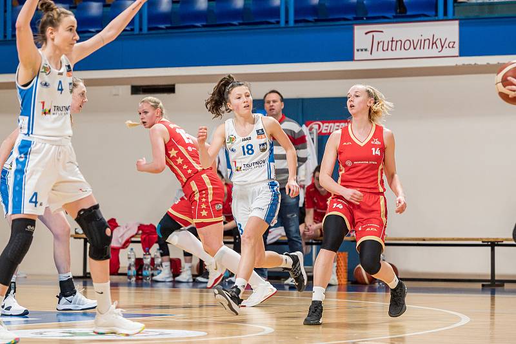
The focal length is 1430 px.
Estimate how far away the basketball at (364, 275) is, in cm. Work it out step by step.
Edges: (355, 266), (373, 283)
Physical size ≈ 30.7 cm
Apparent size = √((373 − 355)² + (283 − 266)²) = 25 px
Depth = focal length × physical size ÷ apparent size = 1430 × 30.7 ÷ 25 = 1756.0 cm
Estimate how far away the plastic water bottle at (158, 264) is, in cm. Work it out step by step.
Edges: (158, 247), (157, 275)
Physical size ≈ 39.0 cm
Apparent size = √((158 − 157)² + (275 − 247)²) = 28 px
Depth = focal length × physical size ÷ apparent size = 1430 × 39.0 ÷ 28 = 1991.8 cm
